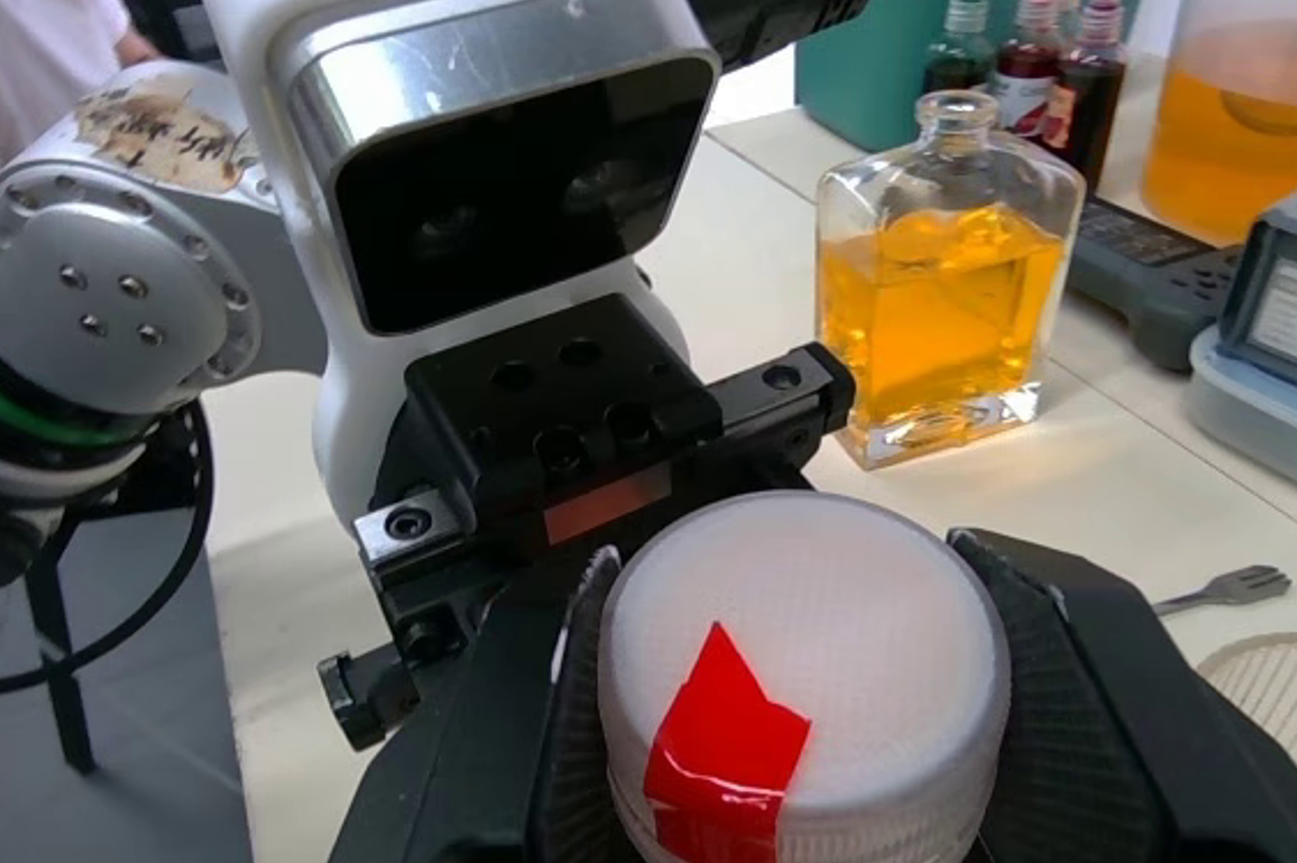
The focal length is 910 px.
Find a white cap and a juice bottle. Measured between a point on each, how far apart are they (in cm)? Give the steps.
White cap: at (861, 621), depth ~ 8.0 cm
Juice bottle: at (804, 656), depth ~ 7.7 cm
Difference in the image plane ~ 0.6 cm
Depth difference = 8.0 - 7.7 = 0.3 cm
Total distance = sqrt(difference in the image plane**2 + depth difference**2) = sqrt(0.6**2 + 0.3**2) = 0.7 cm
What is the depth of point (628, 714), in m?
0.07
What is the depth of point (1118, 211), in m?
0.49
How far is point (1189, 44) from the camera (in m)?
0.48
